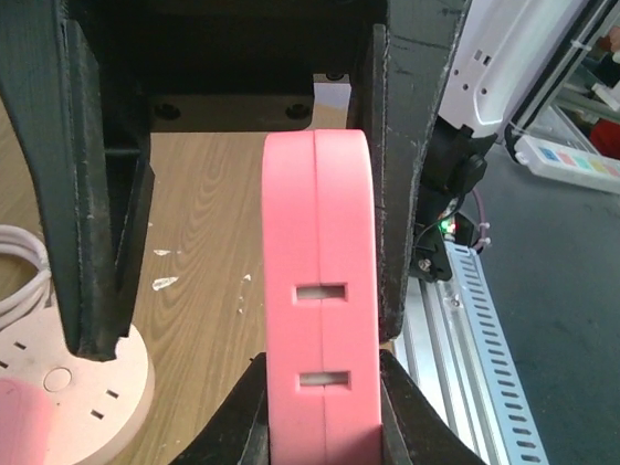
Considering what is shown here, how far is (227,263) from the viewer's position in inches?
16.01

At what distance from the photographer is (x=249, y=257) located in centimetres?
41.9

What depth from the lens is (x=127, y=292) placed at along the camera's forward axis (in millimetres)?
98

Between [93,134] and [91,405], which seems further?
[91,405]

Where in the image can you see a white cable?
(6,275)

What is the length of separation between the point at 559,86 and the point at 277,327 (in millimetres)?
838

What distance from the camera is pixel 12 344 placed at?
266 mm

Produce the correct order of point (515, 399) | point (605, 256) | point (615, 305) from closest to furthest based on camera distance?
point (515, 399)
point (615, 305)
point (605, 256)

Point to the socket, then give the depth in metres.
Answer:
(321, 231), 0.062 metres

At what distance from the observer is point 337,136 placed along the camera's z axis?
0.219ft

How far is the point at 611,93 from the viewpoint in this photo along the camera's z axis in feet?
4.043

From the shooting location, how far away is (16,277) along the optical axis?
33.4 cm

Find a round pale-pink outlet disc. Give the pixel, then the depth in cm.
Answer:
[94,391], 25.7 cm

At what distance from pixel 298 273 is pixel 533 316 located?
1.633 ft

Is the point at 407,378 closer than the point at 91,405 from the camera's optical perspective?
Yes

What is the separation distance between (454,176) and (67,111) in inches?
16.29

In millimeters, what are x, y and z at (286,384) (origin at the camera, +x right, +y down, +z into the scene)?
(-3, 22, 63)

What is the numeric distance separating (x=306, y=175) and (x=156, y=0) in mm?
65

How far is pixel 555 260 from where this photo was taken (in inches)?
22.76

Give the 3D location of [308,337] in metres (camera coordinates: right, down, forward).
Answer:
(0.000, 0.015, 0.063)
